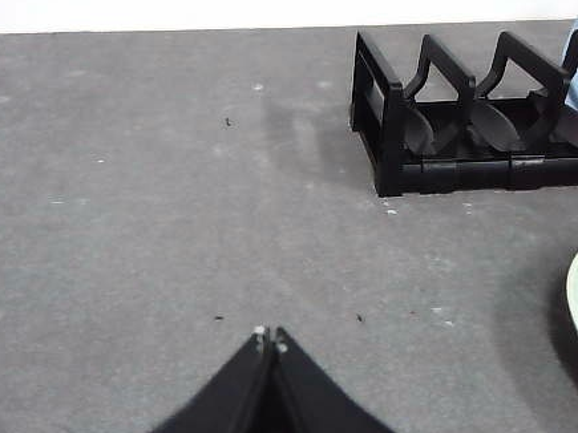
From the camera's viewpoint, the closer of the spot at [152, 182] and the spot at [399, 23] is the spot at [152, 182].
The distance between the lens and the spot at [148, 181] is 43 centimetres.
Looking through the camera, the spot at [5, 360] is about 29 centimetres away.
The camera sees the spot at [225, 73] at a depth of 62 centimetres.
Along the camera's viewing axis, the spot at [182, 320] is 31 centimetres out.
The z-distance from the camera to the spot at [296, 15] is 76 centimetres.
